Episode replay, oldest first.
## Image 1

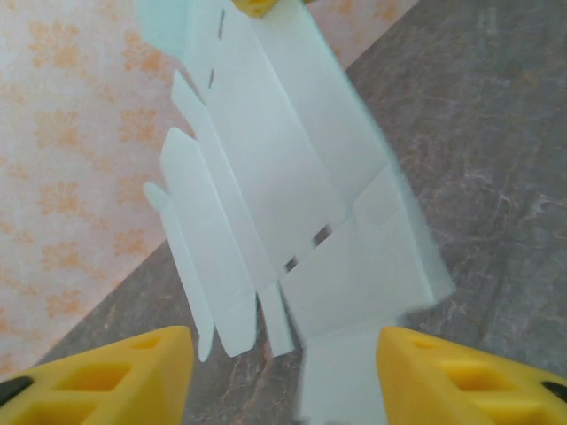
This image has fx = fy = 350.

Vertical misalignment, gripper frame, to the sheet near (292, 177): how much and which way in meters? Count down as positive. -0.012
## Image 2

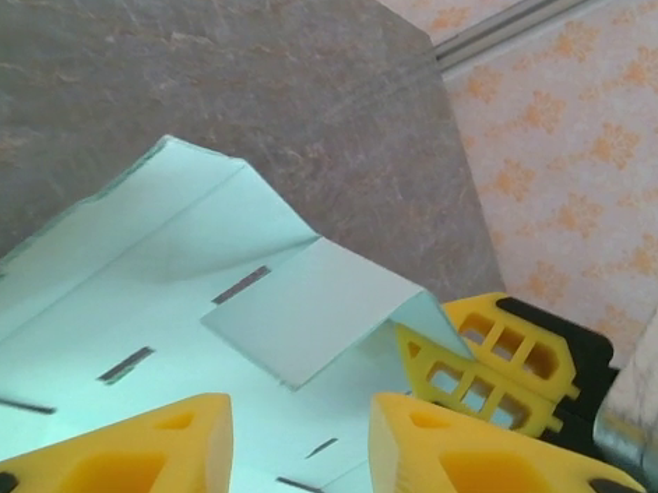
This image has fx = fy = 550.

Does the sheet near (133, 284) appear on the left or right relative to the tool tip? left
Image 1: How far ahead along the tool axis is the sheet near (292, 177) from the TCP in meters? 0.095
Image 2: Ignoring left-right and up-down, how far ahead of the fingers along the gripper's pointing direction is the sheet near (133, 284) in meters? 0.053
